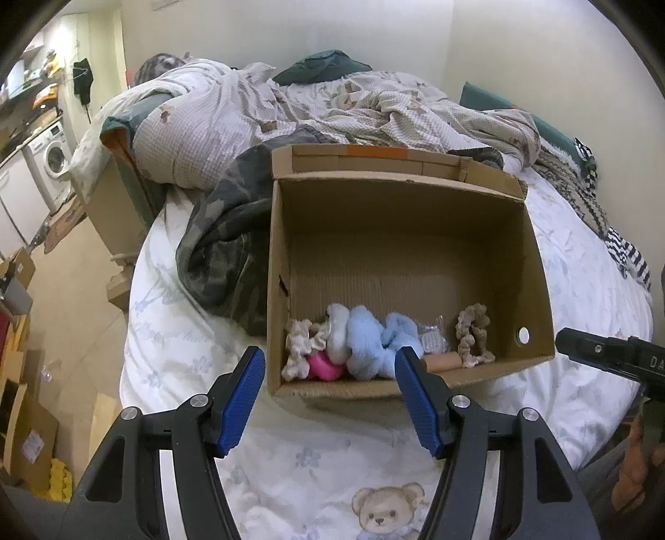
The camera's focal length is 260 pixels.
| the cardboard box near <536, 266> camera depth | 21.7 cm |
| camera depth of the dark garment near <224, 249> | 28.7 cm |
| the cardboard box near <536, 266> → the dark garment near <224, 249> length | 36.4 cm |
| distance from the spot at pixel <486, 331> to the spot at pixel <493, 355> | 3.3 cm |
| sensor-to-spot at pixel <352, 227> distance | 30.5 cm |
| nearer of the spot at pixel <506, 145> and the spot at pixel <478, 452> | the spot at pixel <478, 452> |
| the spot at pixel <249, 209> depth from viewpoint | 31.8 cm |
